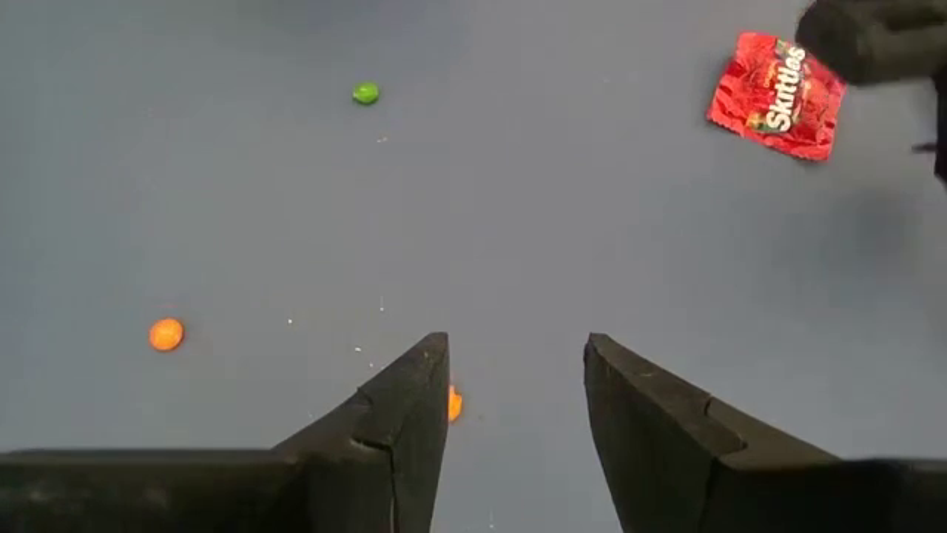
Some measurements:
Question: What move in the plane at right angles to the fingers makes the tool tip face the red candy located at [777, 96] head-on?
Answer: Slide 17.3 cm right and 5.2 cm up.

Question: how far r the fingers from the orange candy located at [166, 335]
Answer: That's about 19.2 cm.

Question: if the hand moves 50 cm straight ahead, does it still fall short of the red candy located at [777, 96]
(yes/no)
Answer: No.

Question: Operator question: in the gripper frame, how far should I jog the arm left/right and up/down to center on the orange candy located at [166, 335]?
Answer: It's 15.5 cm left and 5.2 cm down in the gripper's frame.

